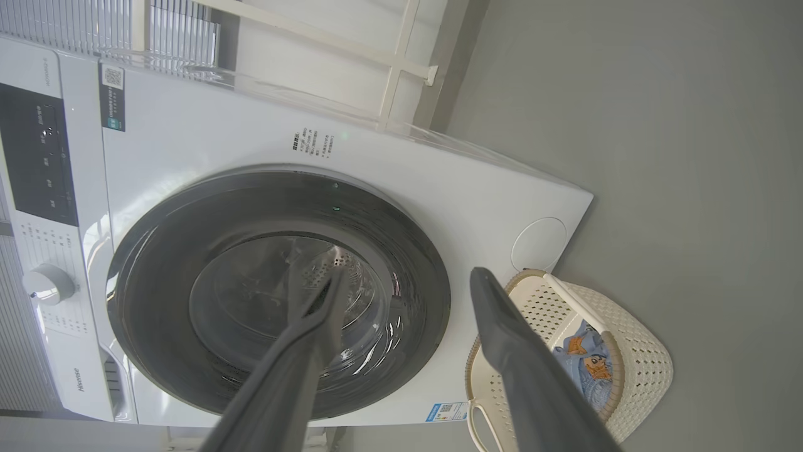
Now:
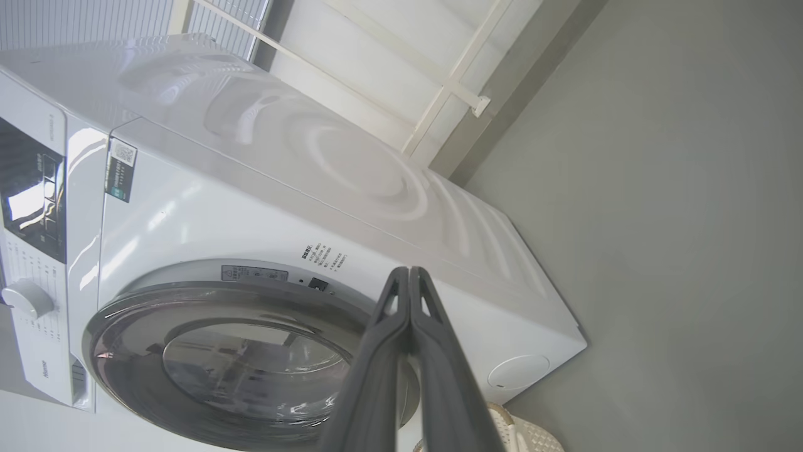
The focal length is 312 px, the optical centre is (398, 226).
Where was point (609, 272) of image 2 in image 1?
[586, 138]
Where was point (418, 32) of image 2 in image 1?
[354, 28]
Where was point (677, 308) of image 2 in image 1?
[652, 127]
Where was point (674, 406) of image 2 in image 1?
[684, 203]
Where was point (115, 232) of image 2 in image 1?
[119, 171]
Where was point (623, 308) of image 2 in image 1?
[609, 157]
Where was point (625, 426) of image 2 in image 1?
[651, 248]
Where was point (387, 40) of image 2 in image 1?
[329, 41]
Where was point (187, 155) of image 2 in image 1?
[170, 74]
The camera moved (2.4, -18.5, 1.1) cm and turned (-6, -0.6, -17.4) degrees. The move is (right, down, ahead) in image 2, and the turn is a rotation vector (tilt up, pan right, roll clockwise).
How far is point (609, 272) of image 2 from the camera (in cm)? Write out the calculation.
In image 1: (586, 138)
Lens distortion: small
Without the rotation = (586, 138) rotated by (6, 0.6, 17.4) degrees = (619, 165)
Disparity in y = 165 - 272 = -107 px
Pixels from centre = 165 - 226 = -61 px
Depth = (focal length * move down - pixels from centre * move ahead) / disparity = (312 * (-18.5) - (-61) * 1.1) / (-107) = (-5772 - (-67.1)) / (-107) = -5704.9 / (-107) = 53.3 cm
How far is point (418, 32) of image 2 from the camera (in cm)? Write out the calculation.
In image 1: (354, 28)
Lens distortion: small
Without the rotation = (354, 28) rotated by (6, 0.6, 17.4) degrees = (425, -25)
Disparity in y = -25 - 32 = -57 px
Pixels from centre = -25 - 226 = -251 px
Depth = (focal length * move down - pixels from centre * move ahead) / disparity = (312 * (-18.5) - (-251) * 1.1) / (-57) = (-5772 - (-276.1)) / (-57) = -5495.9 / (-57) = 96.4 cm
